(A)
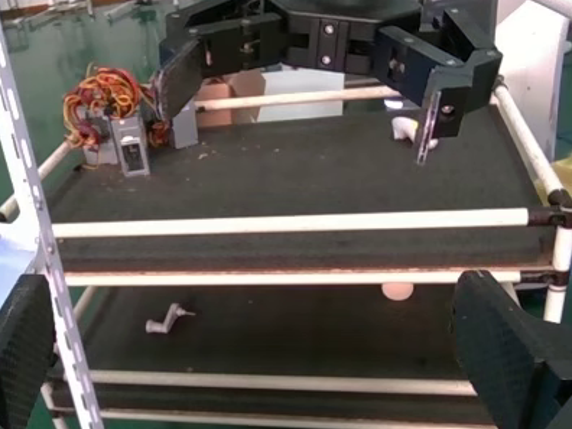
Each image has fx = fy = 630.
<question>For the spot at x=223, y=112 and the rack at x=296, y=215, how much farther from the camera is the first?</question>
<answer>1.7 ft</answer>
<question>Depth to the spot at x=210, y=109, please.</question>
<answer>5.7 ft</answer>
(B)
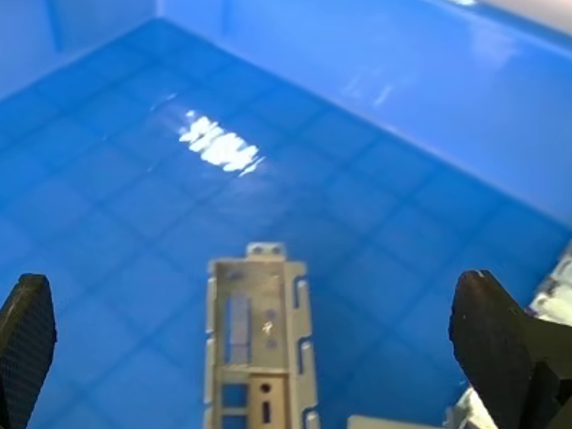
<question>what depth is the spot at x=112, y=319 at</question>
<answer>0.8 ft</answer>
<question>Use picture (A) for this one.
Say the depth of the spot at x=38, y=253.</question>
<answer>2.1 ft</answer>
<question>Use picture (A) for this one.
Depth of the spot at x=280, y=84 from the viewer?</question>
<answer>7.2 ft</answer>
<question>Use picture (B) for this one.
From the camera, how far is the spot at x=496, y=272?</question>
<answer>0.9 ft</answer>
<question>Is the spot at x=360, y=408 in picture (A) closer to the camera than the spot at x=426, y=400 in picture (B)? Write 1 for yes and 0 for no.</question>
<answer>0</answer>
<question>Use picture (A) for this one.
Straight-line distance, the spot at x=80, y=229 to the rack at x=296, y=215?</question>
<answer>1.4 ft</answer>
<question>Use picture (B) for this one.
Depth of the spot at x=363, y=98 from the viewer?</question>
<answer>1.1 ft</answer>
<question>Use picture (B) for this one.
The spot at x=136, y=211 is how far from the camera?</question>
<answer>0.9 ft</answer>
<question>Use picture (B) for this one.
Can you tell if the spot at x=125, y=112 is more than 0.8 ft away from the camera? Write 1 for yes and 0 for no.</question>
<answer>1</answer>
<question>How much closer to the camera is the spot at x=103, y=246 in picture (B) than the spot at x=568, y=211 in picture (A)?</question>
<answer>2.6 ft</answer>
